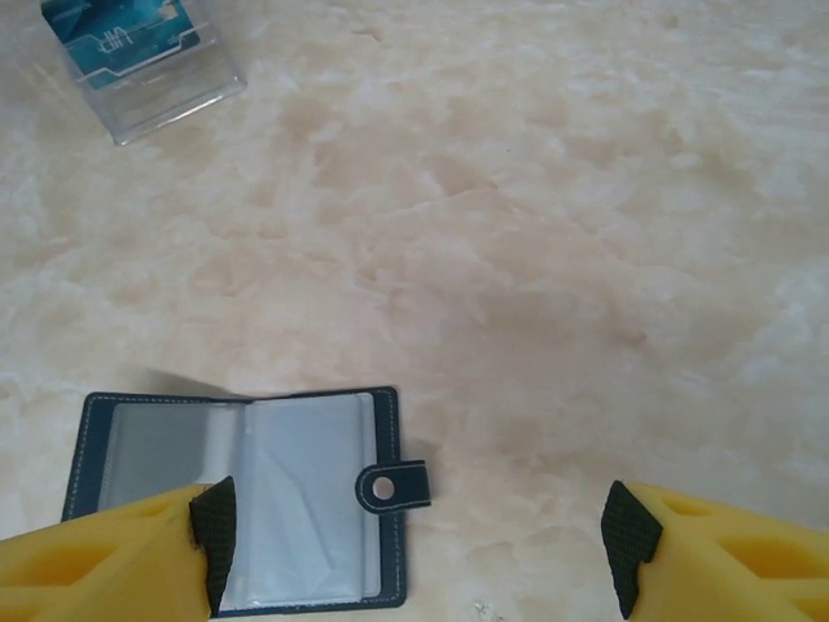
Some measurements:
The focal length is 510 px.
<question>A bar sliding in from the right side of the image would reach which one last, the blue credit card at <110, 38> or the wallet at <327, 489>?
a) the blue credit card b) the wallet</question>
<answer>a) the blue credit card</answer>
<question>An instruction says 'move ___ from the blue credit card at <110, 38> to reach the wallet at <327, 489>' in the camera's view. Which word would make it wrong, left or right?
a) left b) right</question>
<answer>a) left</answer>
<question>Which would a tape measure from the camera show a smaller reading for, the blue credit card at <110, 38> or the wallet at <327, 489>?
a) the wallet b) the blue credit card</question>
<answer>a) the wallet</answer>
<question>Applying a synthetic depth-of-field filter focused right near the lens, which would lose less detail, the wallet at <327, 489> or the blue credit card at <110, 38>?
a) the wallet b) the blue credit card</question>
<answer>a) the wallet</answer>
